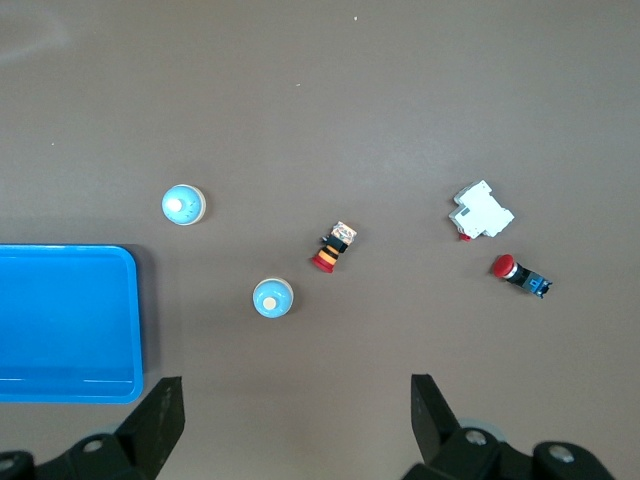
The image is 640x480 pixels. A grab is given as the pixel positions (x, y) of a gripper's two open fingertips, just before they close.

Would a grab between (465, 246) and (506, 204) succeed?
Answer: Yes

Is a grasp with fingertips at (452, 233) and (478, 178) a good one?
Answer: Yes

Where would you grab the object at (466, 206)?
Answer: [[452, 235], [496, 195]]

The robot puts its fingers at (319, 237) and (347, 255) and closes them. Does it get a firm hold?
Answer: Yes

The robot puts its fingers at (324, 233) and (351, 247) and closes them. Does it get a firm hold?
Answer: Yes

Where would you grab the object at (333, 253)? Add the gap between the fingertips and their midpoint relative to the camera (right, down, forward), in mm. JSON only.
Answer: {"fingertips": [[319, 236], [348, 254]], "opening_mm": 54, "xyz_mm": [18, 6, 605]}

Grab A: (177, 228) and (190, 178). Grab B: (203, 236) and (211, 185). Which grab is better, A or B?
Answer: A

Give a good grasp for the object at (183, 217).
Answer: [[184, 178], [189, 230]]

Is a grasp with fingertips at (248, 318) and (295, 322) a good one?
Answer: No

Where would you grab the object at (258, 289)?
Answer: [[253, 281], [295, 310]]

